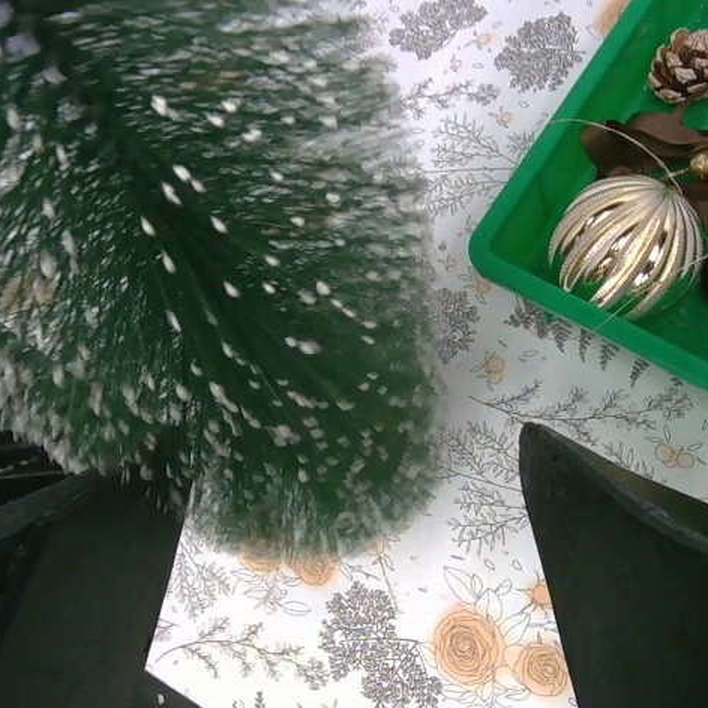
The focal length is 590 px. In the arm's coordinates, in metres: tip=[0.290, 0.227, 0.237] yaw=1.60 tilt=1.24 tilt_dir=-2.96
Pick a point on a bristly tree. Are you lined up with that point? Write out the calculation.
Bristly tree: pixel (164, 278)
Going straight down, the gripper lands at: (351, 442)
Gap right in the image ≈ 0.006 m, after correcting for the viewing angle (in raw pixels, the point is left of the landing spot)
Gap up in the image ≈ 0.009 m
Image right, in the arm's axes = (cos(yaw), sin(yaw)) = (cos(1.60), sin(1.60)) = (-0.029, 1.000)
Image up, in the arm's axes = (-sin(yaw), cos(yaw)) = (-1.000, -0.029)
Move = gap right × image right + gap up × image up = 0.006 × (-0.029, 1.000) + 0.009 × (-1.000, -0.029) = (-0.009, 0.006) m
New position = tip + move = (0.290, 0.227) + (-0.009, 0.006) = (0.281, 0.233) m
Distance to move = √((-0.009)² + 0.006²) = 0.011 m
Lined up (within 0.02 m)? 0.011 < 0.02, so yes
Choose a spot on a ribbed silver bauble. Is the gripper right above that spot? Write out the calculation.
Ribbed silver bauble: pixel (627, 246)
Going straight down, the gripper lands at: (351, 442)
Gap right in the image ≈ 0.080 m
Gap up in the image ≈ 0.115 m
Image right, in the arm's axes = (cos(yaw), sin(yaw)) = (cos(1.60), sin(1.60)) = (-0.029, 1.000)
Image up, in the arm's axes = (-sin(yaw), cos(yaw)) = (-1.000, -0.029)
Move = gap right × image right + gap up × image up = 0.080 × (-0.029, 1.000) + 0.115 × (-1.000, -0.029) = (-0.117, 0.077) m
New position = tip + move = (0.290, 0.227) + (-0.117, 0.077) = (0.173, 0.304) m
Distance to move = √((-0.117)² + 0.077²) = 0.140 m
Lined up (within 0.02 m)? 0.140 ≥ 0.02, so no
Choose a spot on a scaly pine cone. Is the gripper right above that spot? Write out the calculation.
Scaly pine cone: pixel (687, 63)
Going straight down, the gripper lands at: (351, 442)
Gap right in the image ≈ 0.130 m
Gap up in the image ≈ 0.237 m
Image right, in the arm's axes = (cos(yaw), sin(yaw)) = (cos(1.60), sin(1.60)) = (-0.029, 1.000)
Image up, in the arm's axes = (-sin(yaw), cos(yaw)) = (-1.000, -0.029)
Move = gap right × image right + gap up × image up = 0.130 × (-0.029, 1.000) + 0.237 × (-1.000, -0.029) = (-0.241, 0.123) m
New position = tip + move = (0.290, 0.227) + (-0.241, 0.123) = (0.049, 0.350) m
Distance to move = √((-0.241)² + 0.123²) = 0.271 m
Lined up (within 0.02 m)? 0.271 ≥ 0.02, so no
